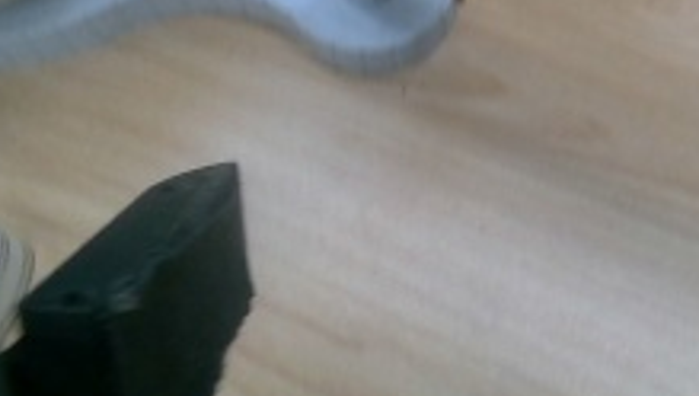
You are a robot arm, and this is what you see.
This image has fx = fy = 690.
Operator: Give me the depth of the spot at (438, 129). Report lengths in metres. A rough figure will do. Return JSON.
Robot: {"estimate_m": 0.22}
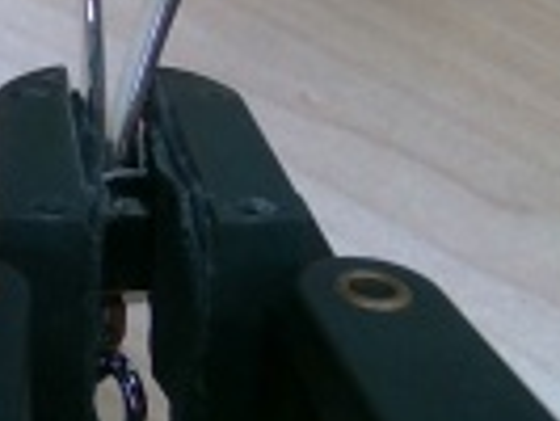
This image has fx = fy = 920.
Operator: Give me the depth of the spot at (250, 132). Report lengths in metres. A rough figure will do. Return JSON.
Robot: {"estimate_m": 0.10}
